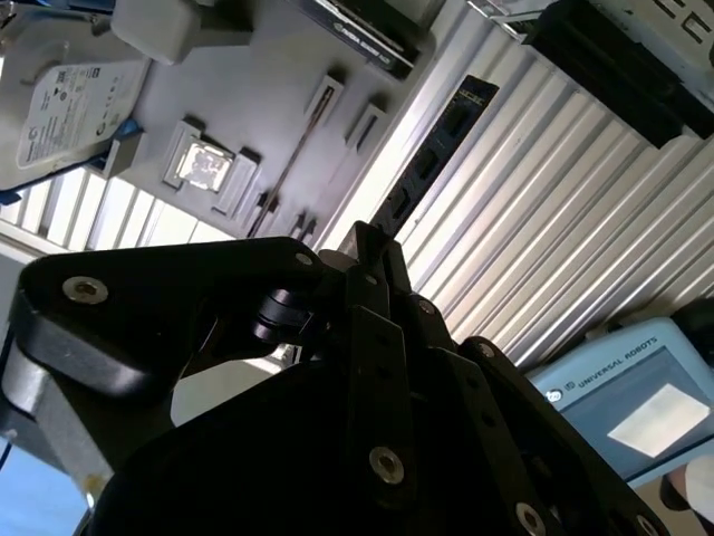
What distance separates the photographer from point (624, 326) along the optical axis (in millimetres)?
404

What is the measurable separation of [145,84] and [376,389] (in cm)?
33.0

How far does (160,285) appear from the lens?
80 millimetres

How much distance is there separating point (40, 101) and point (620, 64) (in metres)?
0.274

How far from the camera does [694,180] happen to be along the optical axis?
36.3 cm

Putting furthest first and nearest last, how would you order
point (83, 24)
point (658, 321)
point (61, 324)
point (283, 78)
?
1. point (658, 321)
2. point (283, 78)
3. point (83, 24)
4. point (61, 324)

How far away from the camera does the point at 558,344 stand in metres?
0.441

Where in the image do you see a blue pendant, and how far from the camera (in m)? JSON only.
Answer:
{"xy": [625, 403], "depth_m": 0.432}

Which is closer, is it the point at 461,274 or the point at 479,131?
the point at 479,131

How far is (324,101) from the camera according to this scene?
0.309 meters

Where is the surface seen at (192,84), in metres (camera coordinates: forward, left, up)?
(0.321, 0.120, 0.134)

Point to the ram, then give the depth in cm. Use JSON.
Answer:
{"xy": [434, 158], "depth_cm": 14.7}

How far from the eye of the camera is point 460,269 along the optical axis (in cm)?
40.1

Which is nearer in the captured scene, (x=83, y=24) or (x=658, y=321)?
(x=83, y=24)

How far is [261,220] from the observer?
1.153 ft

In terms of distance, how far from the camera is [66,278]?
0.072m

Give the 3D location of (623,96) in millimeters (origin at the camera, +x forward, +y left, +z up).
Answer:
(200, -122, 78)

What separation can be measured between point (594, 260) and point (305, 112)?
0.934ft

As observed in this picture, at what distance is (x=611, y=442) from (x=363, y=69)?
44.7 cm
